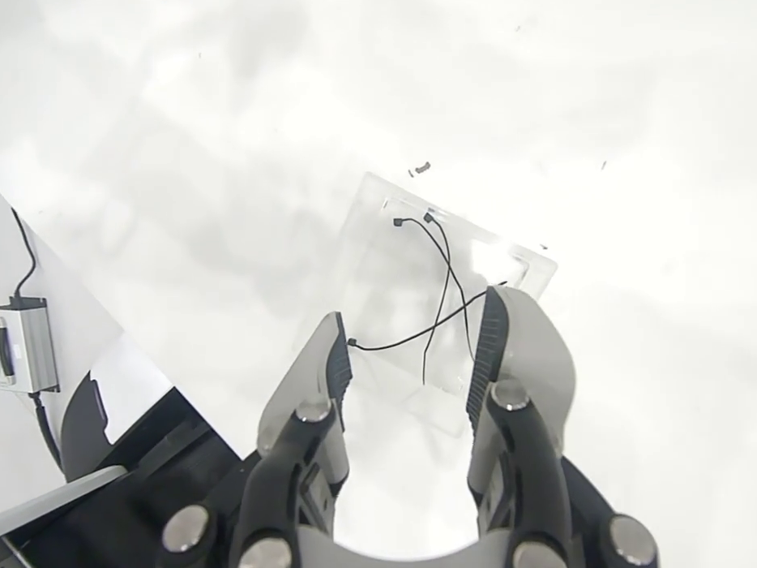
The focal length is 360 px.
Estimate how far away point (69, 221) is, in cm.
23.3
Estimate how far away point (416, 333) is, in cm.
20.9
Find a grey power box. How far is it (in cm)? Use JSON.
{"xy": [19, 328], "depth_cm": 100.7}
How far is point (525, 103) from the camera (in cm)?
17.9
